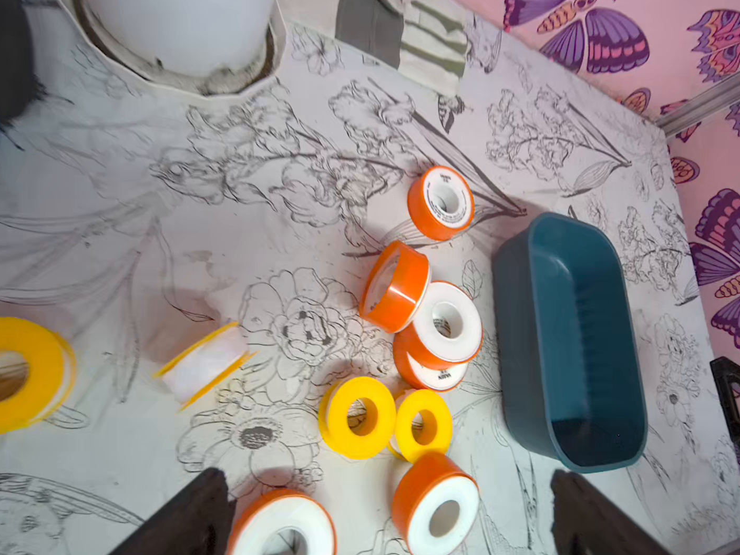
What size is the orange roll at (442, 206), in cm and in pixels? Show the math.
Actual size ≈ 6.4 cm
Edge pixels: (422, 176), (459, 231)
Apparent size = √((459 − 422)² + (231 − 176)²) = 66 px
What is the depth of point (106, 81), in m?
0.264
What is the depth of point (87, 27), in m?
0.261
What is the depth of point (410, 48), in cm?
40.8
